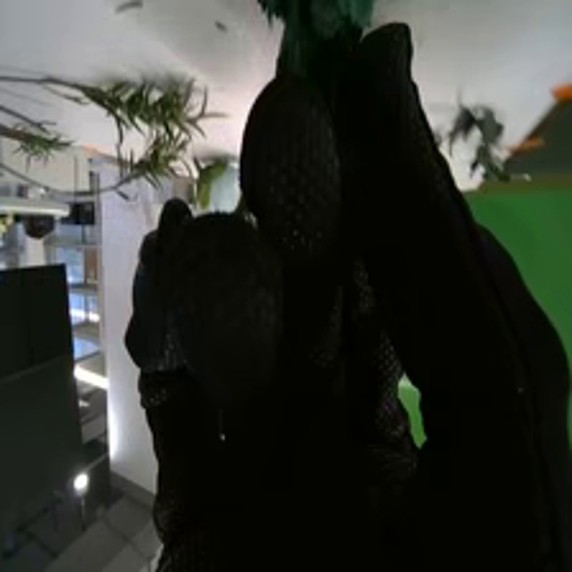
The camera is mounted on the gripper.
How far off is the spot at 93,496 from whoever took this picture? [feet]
11.4 ft.
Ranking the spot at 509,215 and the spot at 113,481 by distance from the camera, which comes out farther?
The spot at 113,481.
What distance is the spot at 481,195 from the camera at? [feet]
3.7 ft.
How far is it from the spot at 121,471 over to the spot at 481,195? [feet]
12.6 ft.
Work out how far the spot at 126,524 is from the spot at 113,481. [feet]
1.8 ft.
